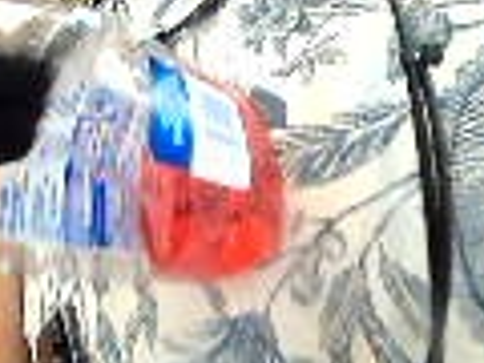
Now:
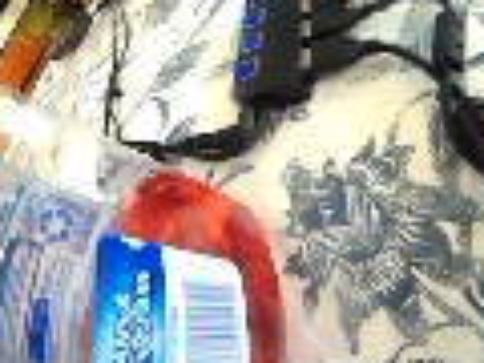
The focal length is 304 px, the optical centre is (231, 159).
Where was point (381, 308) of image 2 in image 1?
[292, 33]
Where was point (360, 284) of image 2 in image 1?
[281, 29]
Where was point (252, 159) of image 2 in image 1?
[216, 18]
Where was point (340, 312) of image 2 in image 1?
[274, 46]
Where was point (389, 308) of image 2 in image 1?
[296, 31]
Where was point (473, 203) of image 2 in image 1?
out of view
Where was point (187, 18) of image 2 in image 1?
out of view
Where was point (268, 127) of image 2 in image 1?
out of view
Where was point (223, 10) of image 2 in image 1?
out of view
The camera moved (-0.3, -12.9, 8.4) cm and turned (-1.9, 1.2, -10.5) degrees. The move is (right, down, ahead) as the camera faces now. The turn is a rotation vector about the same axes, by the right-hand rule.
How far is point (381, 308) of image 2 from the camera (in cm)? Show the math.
Match in image 1: (292, 33)
Lens distortion: too large to triangulate
Estimated depth ≈ 9.3 cm
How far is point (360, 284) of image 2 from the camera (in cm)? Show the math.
Match in image 1: (281, 29)
Lens distortion: too large to triangulate
Estimated depth ≈ 10.0 cm
